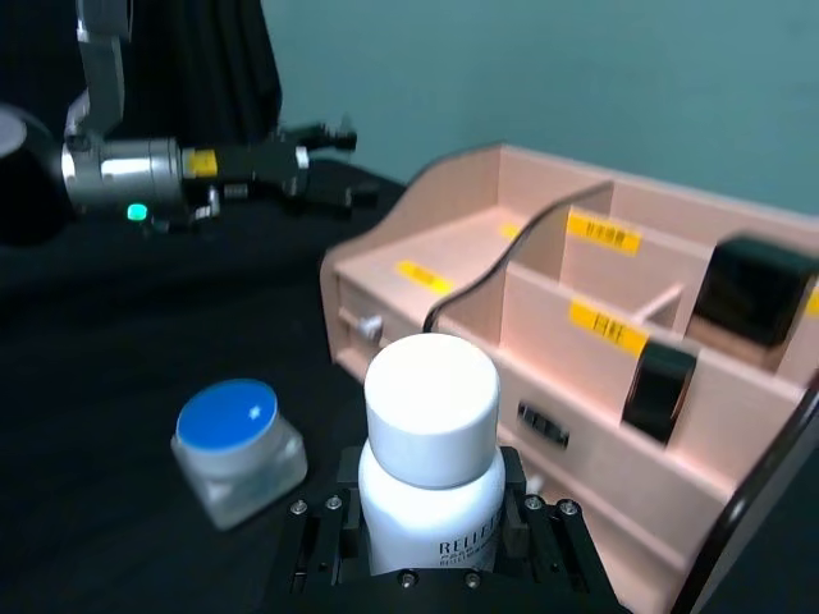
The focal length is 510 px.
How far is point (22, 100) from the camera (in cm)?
75.9
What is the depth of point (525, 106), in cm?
55.7
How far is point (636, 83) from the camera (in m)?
0.45
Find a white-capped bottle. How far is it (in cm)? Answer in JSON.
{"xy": [430, 467], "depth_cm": 11.8}
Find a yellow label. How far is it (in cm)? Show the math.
Location: (607, 233)
Edge pixels: (568, 221), (639, 244)
Apparent size = √((639 − 568)² + (244 − 221)²) = 75 px
Actual size ≈ 4.8 cm
Depth = focal length × actual size ÷ apparent size = 510 × 4.8 ÷ 75 = 32.6 cm
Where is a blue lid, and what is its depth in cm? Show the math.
Location: (232, 412)
Edge pixels: (177, 432), (275, 399)
Apparent size = √((275 − 177)² + (432 − 399)²) = 103 px
Actual size ≈ 5.4 cm
Depth = focal length × actual size ÷ apparent size = 510 × 5.4 ÷ 103 = 26.7 cm
